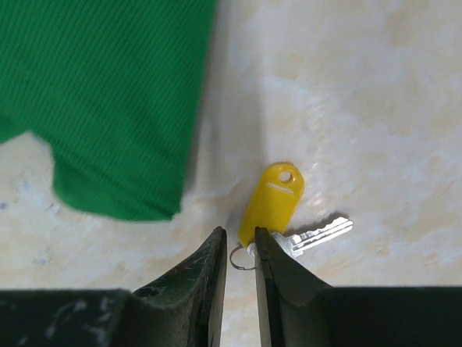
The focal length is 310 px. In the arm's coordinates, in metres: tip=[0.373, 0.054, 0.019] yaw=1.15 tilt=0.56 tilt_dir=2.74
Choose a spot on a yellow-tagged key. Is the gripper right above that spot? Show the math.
Yellow-tagged key: pixel (278, 193)
Going straight down, the gripper lands at: (242, 228)
Gap right in the picture ≈ 0.018 m
Gap up in the picture ≈ 0.019 m
Picture right, in the arm's axes = (cos(yaw), sin(yaw)) = (cos(1.15), sin(1.15)) = (0.408, 0.913)
Picture up, in the arm's axes = (-sin(yaw), cos(yaw)) = (-0.913, 0.408)
Move = gap right × picture right + gap up × picture up = 0.018 × (0.408, 0.913) + 0.019 × (-0.913, 0.408) = (-0.010, 0.024) m
Target = tip + move = (0.373, 0.054) + (-0.010, 0.024) = (0.363, 0.078) m
Distance to move = √((-0.010)² + 0.024²) = 0.026 m
Lined up (within 0.02 m)? 0.026 ≥ 0.02, so no
